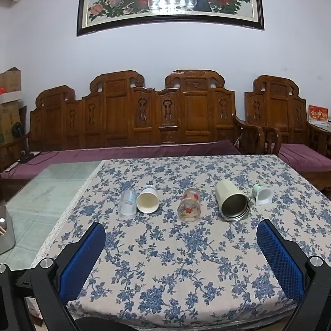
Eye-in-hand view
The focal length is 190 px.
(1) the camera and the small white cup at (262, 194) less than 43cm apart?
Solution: No
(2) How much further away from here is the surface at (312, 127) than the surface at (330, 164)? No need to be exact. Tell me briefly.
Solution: The surface at (312, 127) is 36cm farther back.
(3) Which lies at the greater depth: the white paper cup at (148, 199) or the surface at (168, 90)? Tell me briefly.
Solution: I'd go with the surface at (168, 90).
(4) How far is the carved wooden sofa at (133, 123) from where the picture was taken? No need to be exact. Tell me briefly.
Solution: I'd say 163cm.
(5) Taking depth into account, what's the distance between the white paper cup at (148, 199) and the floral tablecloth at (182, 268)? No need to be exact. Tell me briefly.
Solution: Straight line: 25cm.
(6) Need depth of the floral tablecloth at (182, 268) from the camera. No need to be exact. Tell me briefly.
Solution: It's about 37cm away.
